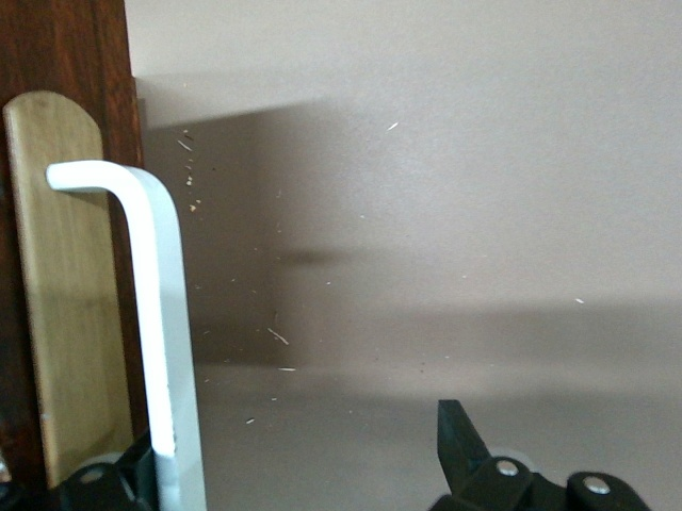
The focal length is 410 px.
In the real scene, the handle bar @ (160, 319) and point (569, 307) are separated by 210 mm, point to point.
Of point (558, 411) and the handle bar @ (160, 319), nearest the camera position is the handle bar @ (160, 319).
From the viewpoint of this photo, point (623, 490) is 92 mm away.
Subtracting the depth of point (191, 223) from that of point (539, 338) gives -49 mm.
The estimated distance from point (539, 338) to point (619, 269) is 55 mm.
